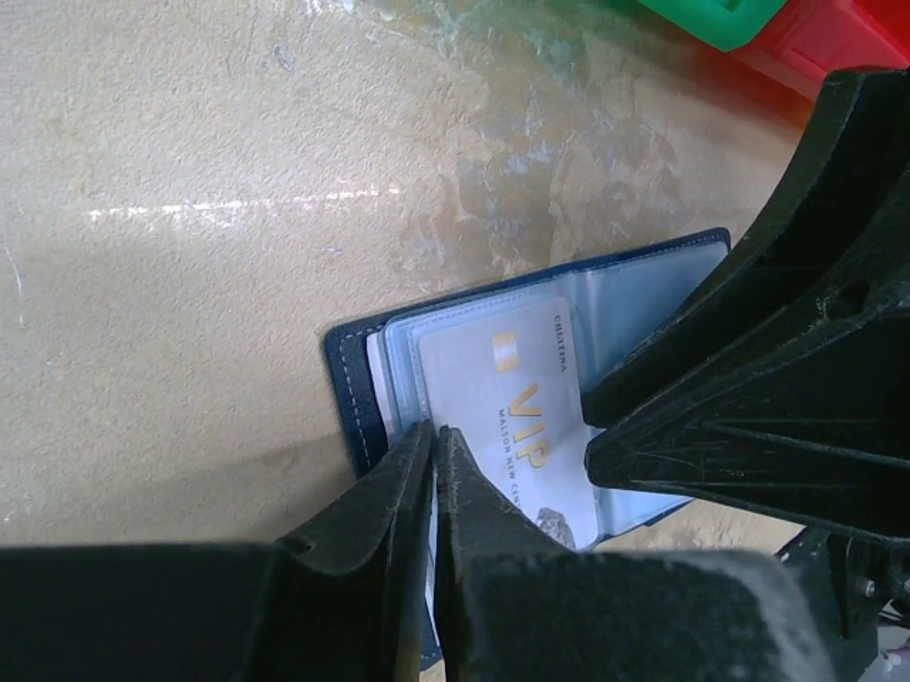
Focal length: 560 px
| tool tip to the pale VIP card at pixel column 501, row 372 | 3.0 centimetres. |
